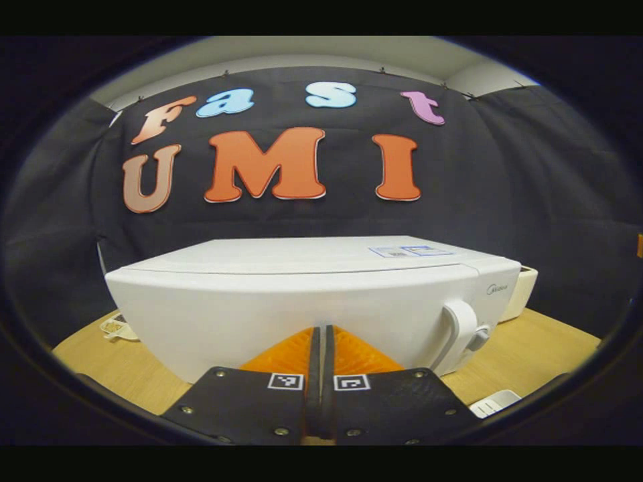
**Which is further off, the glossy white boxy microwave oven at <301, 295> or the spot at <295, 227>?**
Looks like the spot at <295, 227>.

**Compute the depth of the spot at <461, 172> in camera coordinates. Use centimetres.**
Looks like 60.6 centimetres.

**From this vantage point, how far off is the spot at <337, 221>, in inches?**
I'd say 23.9 inches.

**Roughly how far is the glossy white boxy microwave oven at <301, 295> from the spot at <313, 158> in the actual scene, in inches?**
Estimated: 21.5 inches.

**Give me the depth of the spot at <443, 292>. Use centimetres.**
Looks like 15.1 centimetres.

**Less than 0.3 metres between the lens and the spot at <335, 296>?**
yes

